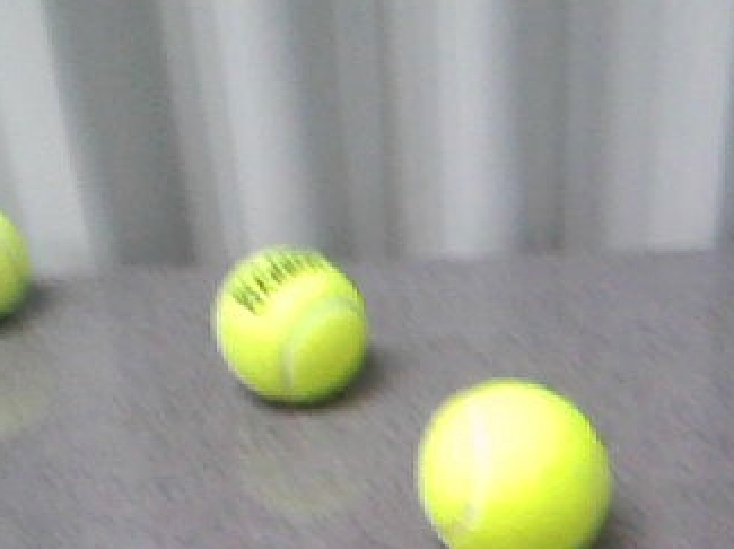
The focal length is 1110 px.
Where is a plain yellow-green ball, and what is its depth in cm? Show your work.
Location: (513, 475)
Edge pixels: (416, 478), (610, 478)
Span in pixels = 610 - 416 = 194 px
Actual span ≈ 6.8 cm
Depth = focal length * actual span / span in pixels = 1110 * 6.8 / 194 = 38.9 cm
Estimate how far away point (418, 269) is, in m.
0.654
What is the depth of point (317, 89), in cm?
64.2
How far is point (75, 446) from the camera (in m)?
0.488
